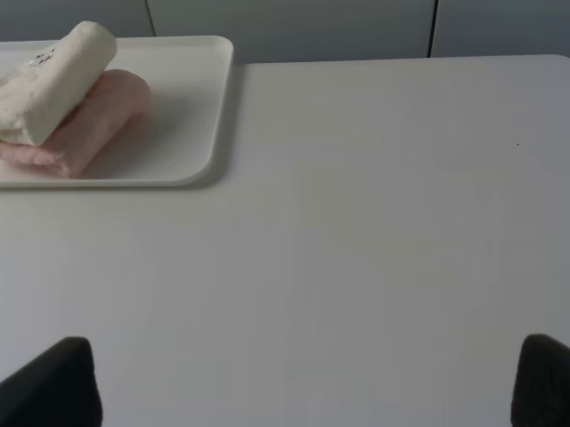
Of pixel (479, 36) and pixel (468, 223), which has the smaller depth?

pixel (468, 223)

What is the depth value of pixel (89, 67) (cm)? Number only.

53.8

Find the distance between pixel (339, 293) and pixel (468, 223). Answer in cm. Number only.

13.3

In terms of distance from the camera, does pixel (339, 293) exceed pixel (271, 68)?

no

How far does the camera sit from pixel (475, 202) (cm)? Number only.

48.7

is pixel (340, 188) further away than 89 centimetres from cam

no

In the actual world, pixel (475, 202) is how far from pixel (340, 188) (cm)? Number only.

12.0

